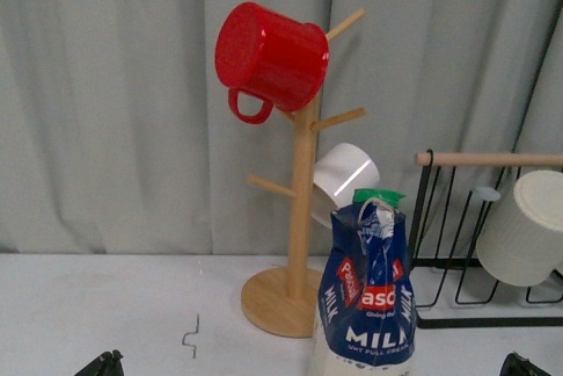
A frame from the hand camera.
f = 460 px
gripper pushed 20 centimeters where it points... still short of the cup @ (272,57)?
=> yes
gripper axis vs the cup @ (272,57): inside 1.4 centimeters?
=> no
